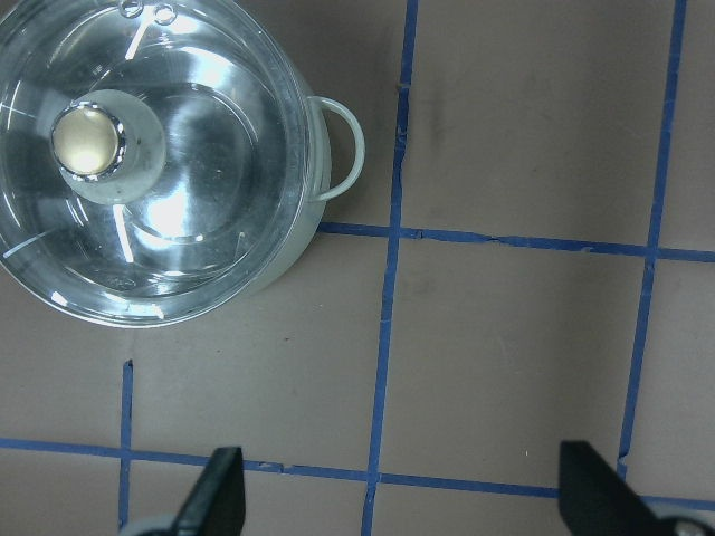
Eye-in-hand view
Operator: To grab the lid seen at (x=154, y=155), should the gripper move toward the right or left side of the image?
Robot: Left.
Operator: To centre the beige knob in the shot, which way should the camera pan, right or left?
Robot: Left.
